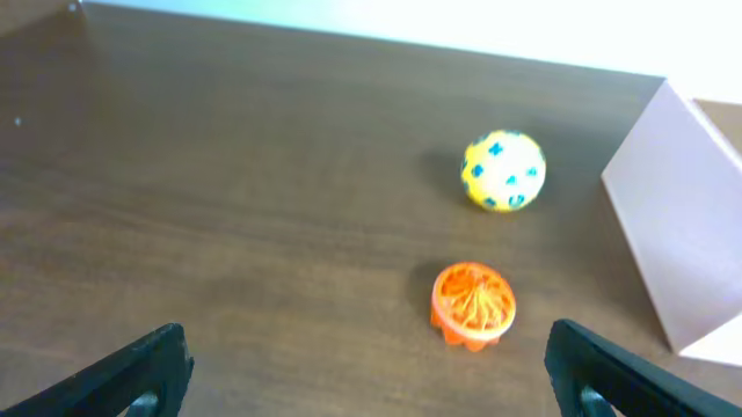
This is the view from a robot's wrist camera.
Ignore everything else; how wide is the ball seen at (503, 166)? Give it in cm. 6.4 cm
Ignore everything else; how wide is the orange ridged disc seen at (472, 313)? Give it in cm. 5.1 cm
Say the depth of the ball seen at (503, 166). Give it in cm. 28.3 cm
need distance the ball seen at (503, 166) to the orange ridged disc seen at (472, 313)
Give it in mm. 117 mm
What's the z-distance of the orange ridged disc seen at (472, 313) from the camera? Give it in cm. 23.0 cm
